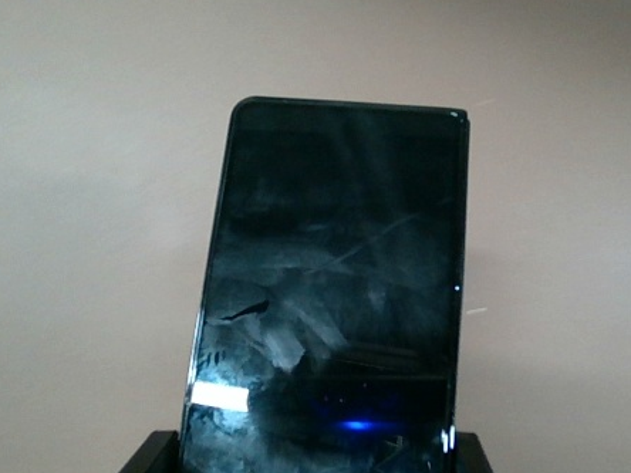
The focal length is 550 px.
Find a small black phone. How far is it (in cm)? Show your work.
Position in the image: (317, 431)
Edges: (195, 344), (456, 359)
Size in pixels = √((456 − 195)² + (359 − 344)²) = 261 px
Real size ≈ 7.1 cm
Depth = focal length × real size ÷ size in pixels = 550 × 7.1 ÷ 261 = 15.0 cm
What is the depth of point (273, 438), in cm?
14.4
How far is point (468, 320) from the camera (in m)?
0.36
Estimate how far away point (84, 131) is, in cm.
32.9
